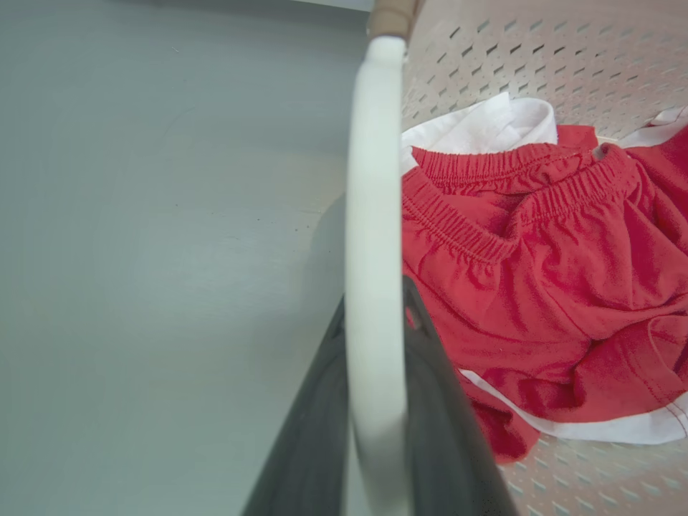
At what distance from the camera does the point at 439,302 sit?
18.4cm

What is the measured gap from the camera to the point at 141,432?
0.716 ft

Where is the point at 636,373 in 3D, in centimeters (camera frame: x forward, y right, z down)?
(17.9, 16.9, 6.7)

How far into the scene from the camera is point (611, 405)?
18.1 centimetres

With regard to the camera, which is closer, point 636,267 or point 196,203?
point 636,267

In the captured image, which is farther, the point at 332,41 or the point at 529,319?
the point at 332,41

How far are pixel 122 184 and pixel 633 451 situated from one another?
0.337 meters

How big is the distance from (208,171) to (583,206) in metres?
0.225

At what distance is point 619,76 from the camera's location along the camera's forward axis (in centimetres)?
17.3

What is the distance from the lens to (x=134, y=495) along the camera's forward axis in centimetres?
21.4

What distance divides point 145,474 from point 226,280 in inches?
5.09

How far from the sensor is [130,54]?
23.3cm

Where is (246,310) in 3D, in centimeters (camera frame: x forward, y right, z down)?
(23.0, -6.2, 3.4)

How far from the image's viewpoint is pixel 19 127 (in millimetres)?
221

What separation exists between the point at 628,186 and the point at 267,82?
0.232 meters

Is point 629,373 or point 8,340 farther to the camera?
point 8,340

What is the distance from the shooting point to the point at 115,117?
229mm

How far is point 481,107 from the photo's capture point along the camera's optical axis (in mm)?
196

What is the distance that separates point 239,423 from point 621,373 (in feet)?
0.774

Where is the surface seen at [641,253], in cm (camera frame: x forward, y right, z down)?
(17.9, 16.9, -0.3)

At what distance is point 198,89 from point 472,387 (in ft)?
0.825
